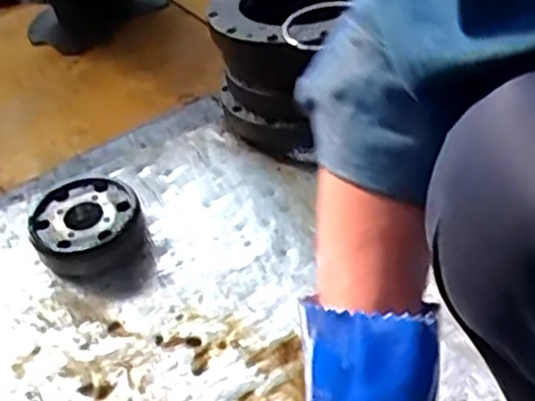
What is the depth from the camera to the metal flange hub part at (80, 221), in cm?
85.5
